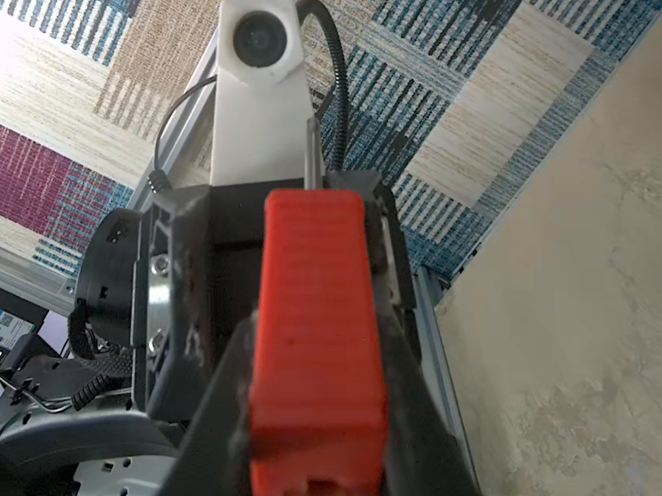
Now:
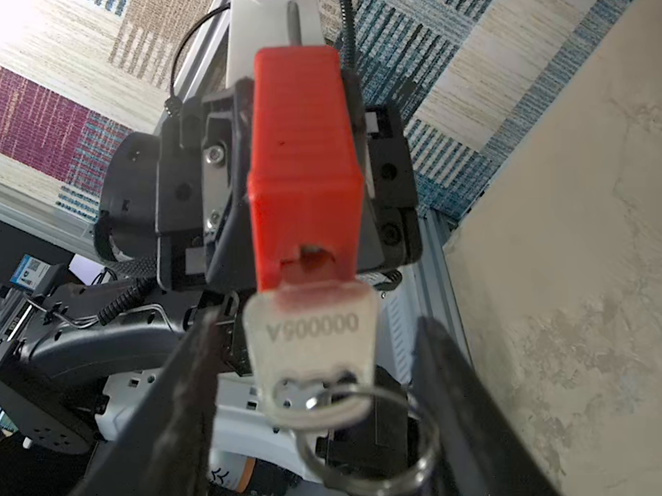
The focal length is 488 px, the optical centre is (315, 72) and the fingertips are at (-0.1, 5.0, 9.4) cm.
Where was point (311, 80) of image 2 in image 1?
[330, 244]
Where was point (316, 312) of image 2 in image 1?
out of view
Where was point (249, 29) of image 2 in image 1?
[236, 108]
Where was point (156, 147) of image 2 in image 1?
[136, 228]
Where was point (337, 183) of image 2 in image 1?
[359, 412]
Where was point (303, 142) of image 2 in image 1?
[317, 341]
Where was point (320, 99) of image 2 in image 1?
[340, 274]
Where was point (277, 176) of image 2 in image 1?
[285, 397]
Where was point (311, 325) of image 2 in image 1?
out of view
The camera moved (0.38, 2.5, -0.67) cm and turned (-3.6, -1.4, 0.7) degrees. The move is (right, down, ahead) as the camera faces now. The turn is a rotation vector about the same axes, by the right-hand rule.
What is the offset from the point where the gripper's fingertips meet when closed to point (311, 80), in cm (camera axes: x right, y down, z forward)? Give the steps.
In image 1: (330, 244)
Lens distortion: small
Corrected for the turn = (330, 244) rotated by (3.6, 1.4, -0.7) degrees = (343, 210)
Shift in y = 210 - 80 = 130 px
Pixels from centre = 210 - 72 = 138 px
Depth = (focal length * move down - pixels from centre * move ahead) / shift = (488 * 2.5 - 138 * (-0.67)) / 130 = (1220 - (-92.46)) / 130 = 1312.46 / 130 = 10.1 cm
Right of the camera = (x - centre x) * depth / focal length = (311 - 315) * 10.1 / 488 = -0.1 cm
Down from the camera = (y - centre y) * depth / focal length = (80 - 72) * 10.1 / 488 = 0.2 cm
From the fingertips = (right, down, depth) - fingertips = (-0.1, 0.2, 10.1) - (-0.1, 5.0, 9.4) = (0.0, -4.8, 0.7) cm
Would the fingertips close on that exact spot? no
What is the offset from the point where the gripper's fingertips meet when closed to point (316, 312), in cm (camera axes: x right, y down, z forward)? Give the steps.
In image 1: out of view, so can't triangulate
Estimated depth ~ 8.6 cm
Right of the camera ~ 0.0 cm
Down from the camera ~ 4.0 cm
From the fingertips = (right, down, depth) - fingertips = (0.0, 4.0, 8.6) - (-0.1, 5.0, 9.4) = (0.1, -1.0, -0.8) cm
Would the fingertips close on that exact spot? maybe
